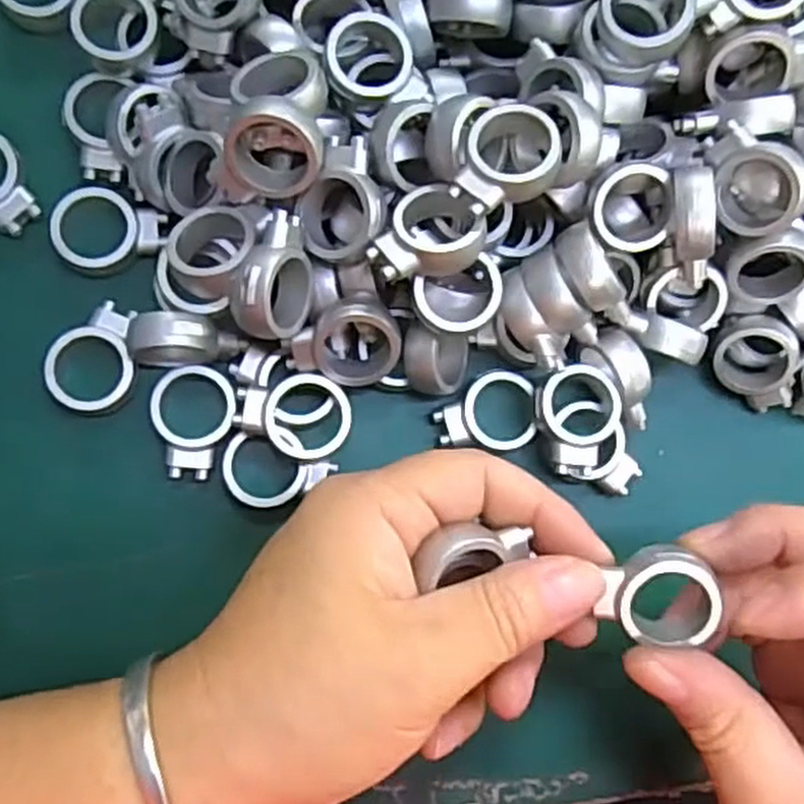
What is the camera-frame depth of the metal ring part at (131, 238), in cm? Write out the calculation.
Edge pixels: (49, 218), (167, 218)
Physical size across the line of sight ~ 3.7 cm
Apparent size = 167 - 49 = 118 px
Focal length ~ 800 px
Distance = focal length * physical size / apparent size = 800 * 3.7 / 118 = 25.1 cm
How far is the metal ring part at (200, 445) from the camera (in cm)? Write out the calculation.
Edge pixels: (197, 365), (197, 480)
Physical size across the line of sight ~ 3.5 cm
Apparent size = 480 - 365 = 115 px
Distance = focal length * physical size / apparent size = 800 * 3.5 / 115 = 24.3 cm
